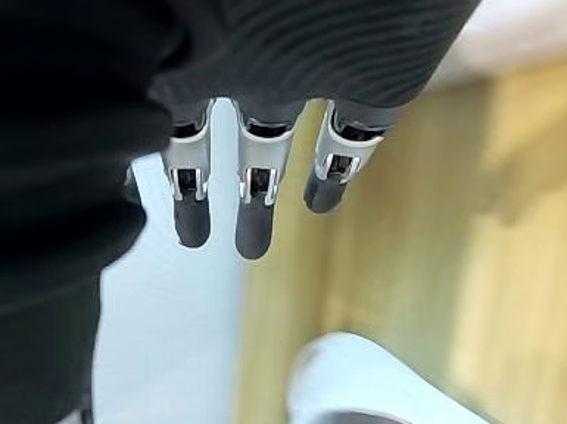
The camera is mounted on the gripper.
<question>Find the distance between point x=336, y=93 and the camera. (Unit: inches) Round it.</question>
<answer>3 inches.</answer>
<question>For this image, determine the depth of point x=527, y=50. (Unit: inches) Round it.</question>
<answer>It's 8 inches away.</answer>
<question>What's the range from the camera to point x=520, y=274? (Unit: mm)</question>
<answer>Approximately 229 millimeters.</answer>
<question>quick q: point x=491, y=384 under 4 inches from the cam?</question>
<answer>no</answer>
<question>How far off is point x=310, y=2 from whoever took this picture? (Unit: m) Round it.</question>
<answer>0.06 meters, roughly.</answer>
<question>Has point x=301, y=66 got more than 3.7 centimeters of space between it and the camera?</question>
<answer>yes</answer>
